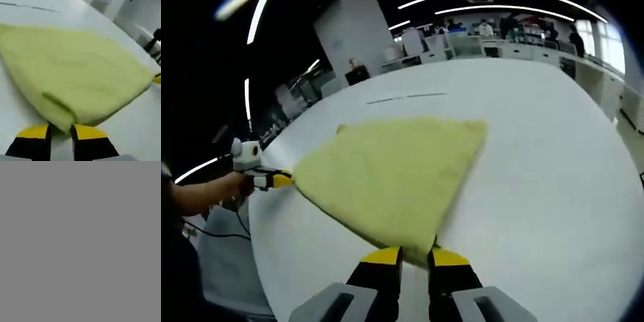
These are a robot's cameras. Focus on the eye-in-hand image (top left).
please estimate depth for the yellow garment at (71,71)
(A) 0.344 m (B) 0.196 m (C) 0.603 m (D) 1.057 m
B
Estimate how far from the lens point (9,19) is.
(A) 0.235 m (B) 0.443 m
A
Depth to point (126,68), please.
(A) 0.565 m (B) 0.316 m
B
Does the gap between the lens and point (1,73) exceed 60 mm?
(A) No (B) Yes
B
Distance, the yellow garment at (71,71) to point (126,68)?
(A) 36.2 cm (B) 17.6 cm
B
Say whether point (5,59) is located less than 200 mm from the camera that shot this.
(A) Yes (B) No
A
